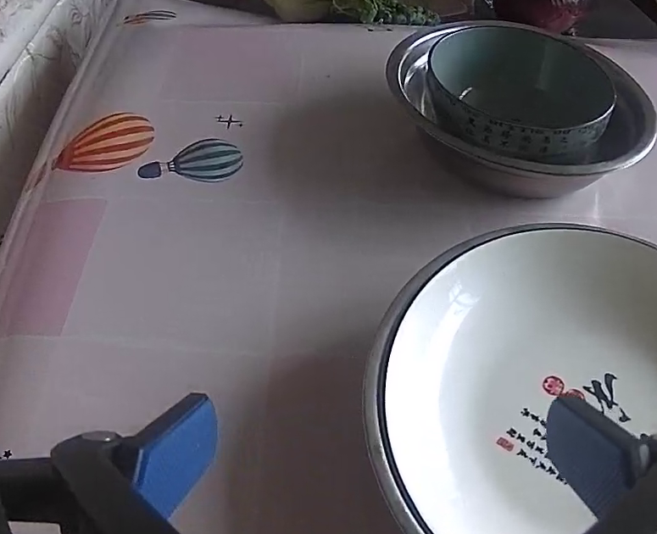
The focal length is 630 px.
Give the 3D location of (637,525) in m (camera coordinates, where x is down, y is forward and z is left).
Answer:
(0.033, 0.068, -0.038)

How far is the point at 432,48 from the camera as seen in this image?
0.371 m

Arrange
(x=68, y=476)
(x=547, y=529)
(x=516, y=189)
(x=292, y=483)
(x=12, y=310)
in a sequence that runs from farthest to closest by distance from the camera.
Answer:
(x=516, y=189)
(x=12, y=310)
(x=292, y=483)
(x=547, y=529)
(x=68, y=476)

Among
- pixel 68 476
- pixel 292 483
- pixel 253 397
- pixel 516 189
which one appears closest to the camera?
pixel 68 476

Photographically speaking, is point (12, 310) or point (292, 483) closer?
point (292, 483)

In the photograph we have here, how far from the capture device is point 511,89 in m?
0.393

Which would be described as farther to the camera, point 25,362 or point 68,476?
point 25,362

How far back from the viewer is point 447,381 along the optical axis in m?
0.269

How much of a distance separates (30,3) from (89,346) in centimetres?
39.3

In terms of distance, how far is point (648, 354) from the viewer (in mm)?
275

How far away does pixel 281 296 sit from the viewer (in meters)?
0.317

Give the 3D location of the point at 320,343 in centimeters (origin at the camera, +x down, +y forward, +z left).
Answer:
(3.6, 29.8, 0.4)

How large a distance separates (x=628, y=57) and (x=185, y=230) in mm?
410

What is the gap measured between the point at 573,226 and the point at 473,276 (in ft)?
0.200

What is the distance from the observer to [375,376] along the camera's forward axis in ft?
0.795

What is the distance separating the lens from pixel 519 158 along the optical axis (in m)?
0.333

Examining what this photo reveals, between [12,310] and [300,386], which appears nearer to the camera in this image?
[300,386]

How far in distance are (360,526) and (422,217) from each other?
0.181 m

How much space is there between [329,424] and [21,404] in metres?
0.146

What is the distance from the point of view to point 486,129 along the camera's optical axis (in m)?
0.332

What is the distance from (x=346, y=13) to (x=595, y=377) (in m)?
0.422

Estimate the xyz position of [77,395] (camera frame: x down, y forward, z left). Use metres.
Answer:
(0.060, 0.275, 0.118)

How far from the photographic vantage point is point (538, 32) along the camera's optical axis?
0.393 metres
